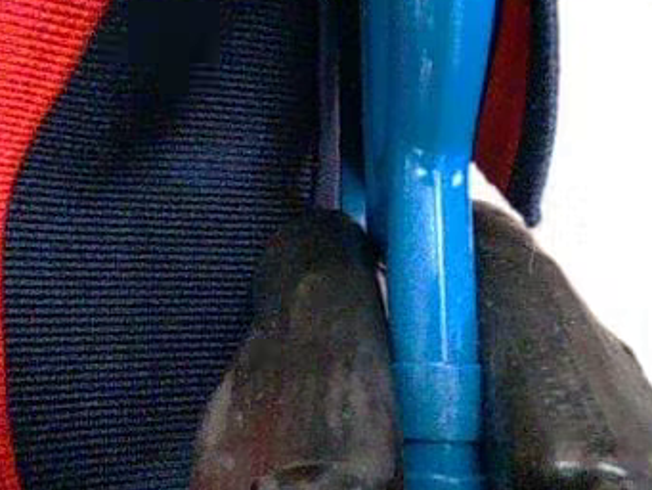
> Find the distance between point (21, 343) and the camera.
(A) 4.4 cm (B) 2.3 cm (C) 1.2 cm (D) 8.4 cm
D
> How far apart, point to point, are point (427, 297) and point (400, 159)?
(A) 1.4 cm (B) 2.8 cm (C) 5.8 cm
A
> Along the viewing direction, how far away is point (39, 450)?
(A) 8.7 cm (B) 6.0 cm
A
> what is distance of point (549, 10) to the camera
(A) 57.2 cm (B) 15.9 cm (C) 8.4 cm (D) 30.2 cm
C
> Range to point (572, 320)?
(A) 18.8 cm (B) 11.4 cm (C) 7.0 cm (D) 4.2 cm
C
